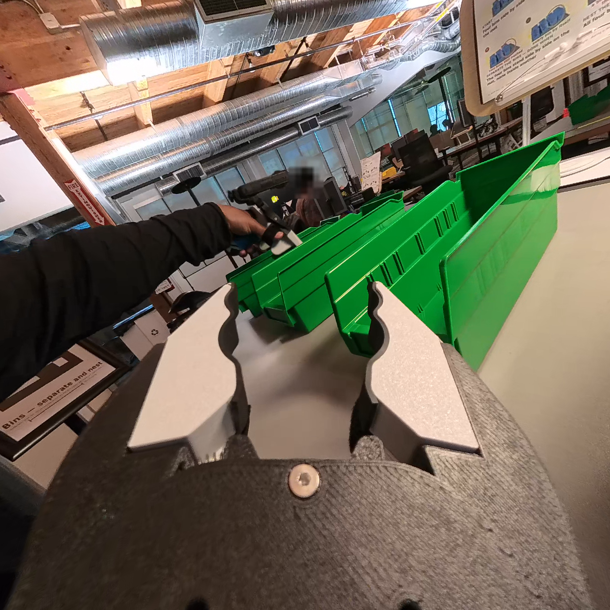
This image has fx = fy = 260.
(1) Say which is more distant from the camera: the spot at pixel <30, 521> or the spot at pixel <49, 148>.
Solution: the spot at pixel <49, 148>
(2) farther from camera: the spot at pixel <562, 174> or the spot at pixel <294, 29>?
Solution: the spot at pixel <294, 29>
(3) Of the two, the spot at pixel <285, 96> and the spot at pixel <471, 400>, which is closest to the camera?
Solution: the spot at pixel <471, 400>
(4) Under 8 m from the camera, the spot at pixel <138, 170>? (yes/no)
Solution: yes
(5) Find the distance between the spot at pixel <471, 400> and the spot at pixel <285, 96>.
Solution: 6.21 m
